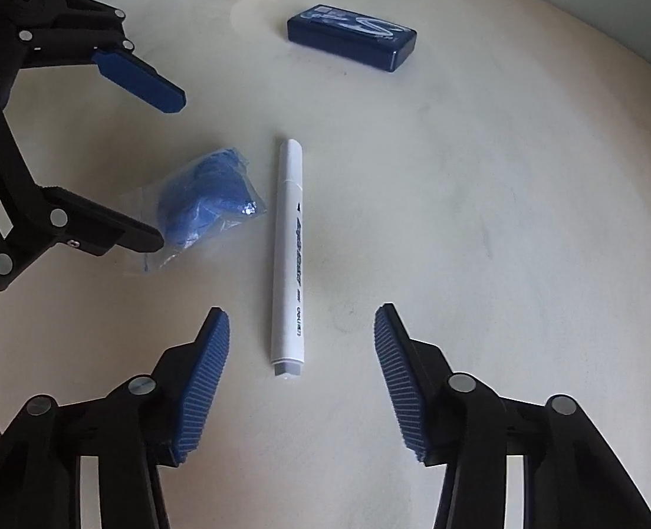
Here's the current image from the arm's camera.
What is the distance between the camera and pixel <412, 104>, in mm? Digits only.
216
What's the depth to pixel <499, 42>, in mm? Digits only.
265
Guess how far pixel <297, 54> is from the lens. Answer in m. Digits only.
0.240
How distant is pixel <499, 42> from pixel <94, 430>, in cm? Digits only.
38.8
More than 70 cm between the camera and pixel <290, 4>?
No.
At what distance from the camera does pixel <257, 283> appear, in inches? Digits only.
6.3
